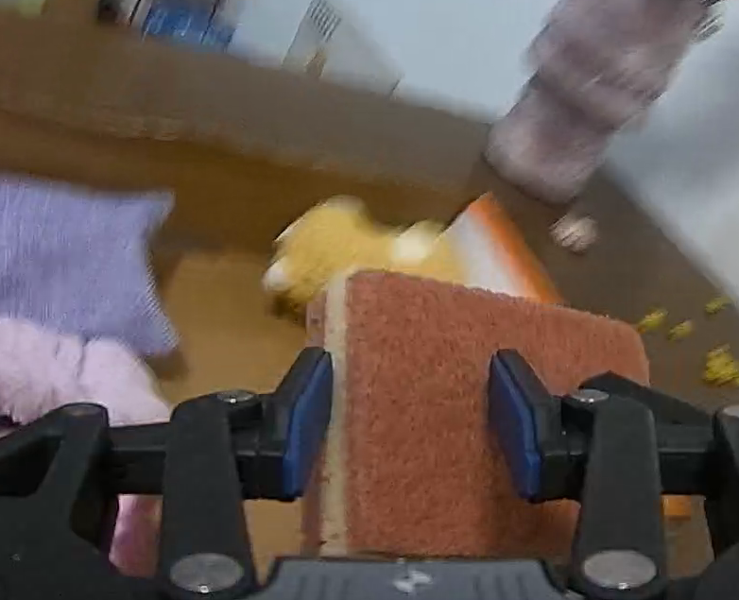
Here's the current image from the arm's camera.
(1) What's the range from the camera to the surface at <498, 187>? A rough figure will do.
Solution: 61 cm
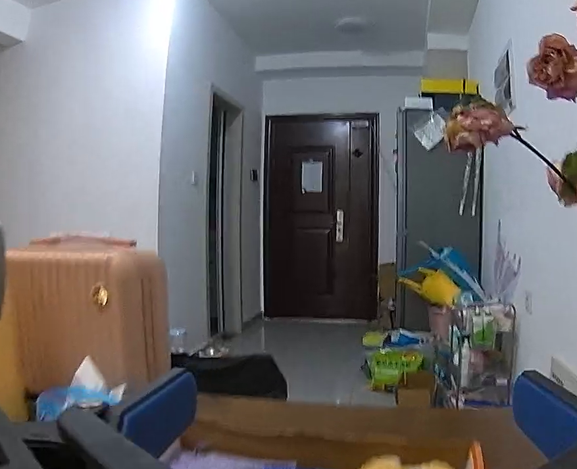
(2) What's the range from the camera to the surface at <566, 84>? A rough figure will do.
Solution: 44 cm
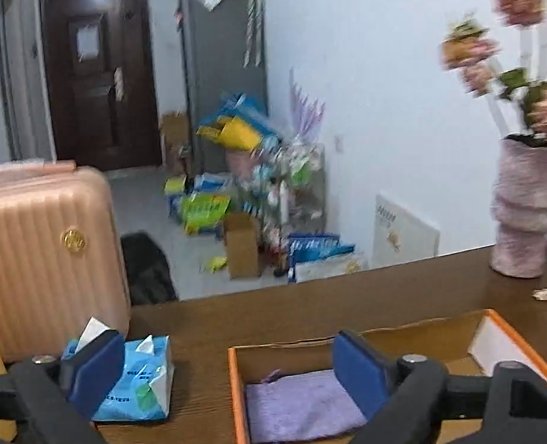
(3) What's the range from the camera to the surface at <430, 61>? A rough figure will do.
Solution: 125 cm
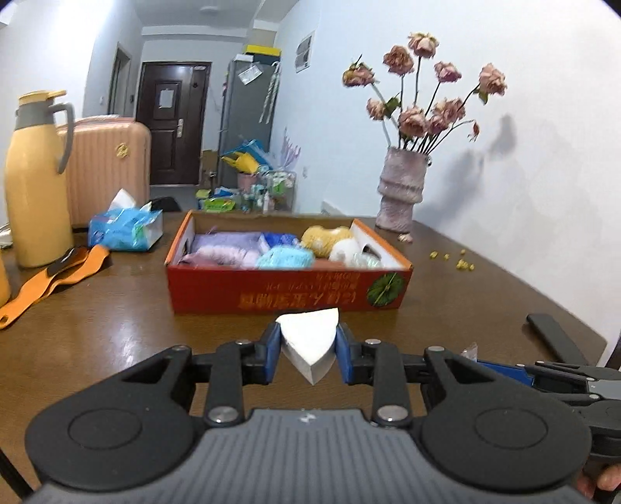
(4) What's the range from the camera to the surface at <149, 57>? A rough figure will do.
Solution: 325 cm
